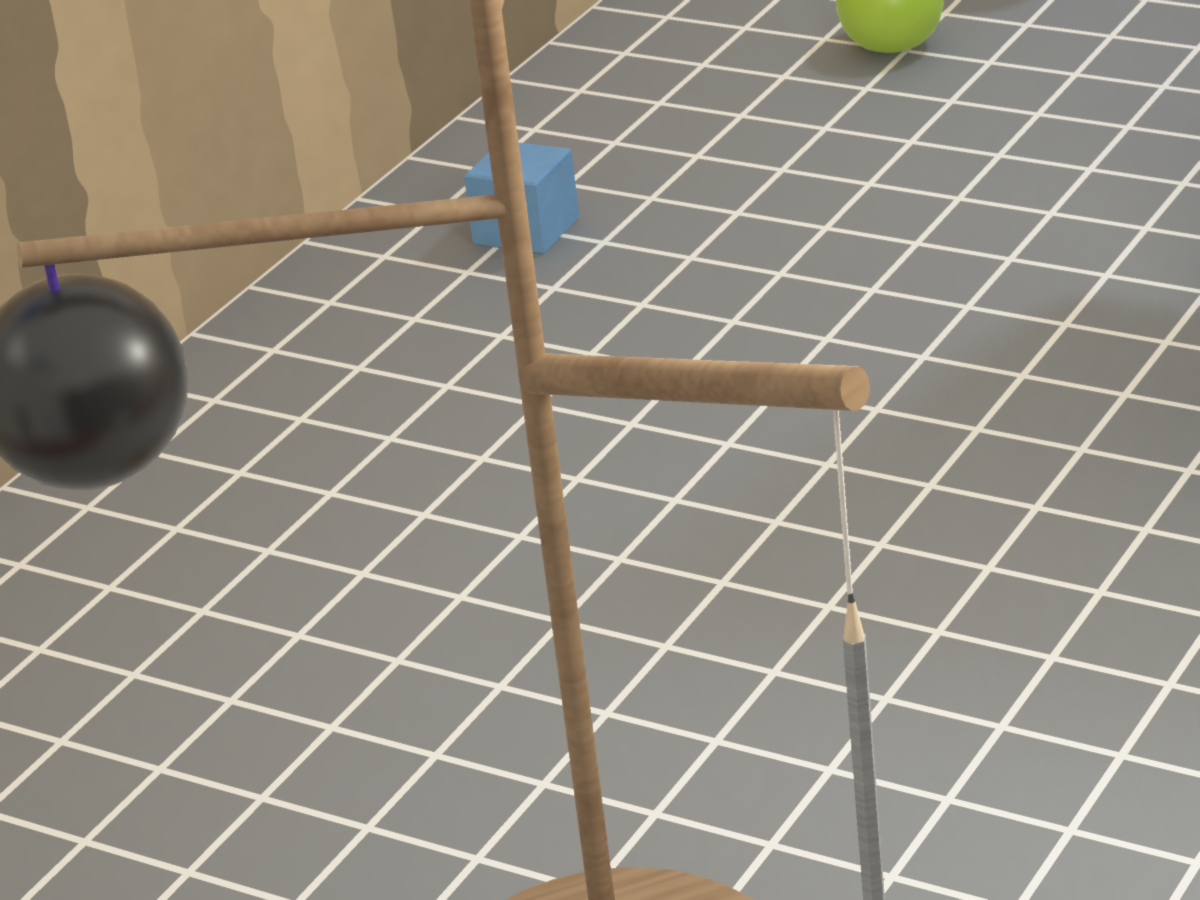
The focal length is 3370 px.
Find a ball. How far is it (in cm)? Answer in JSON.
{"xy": [87, 382], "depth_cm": 100.6}
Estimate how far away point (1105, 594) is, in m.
1.428
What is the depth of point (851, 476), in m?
1.528
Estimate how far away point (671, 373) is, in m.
1.040
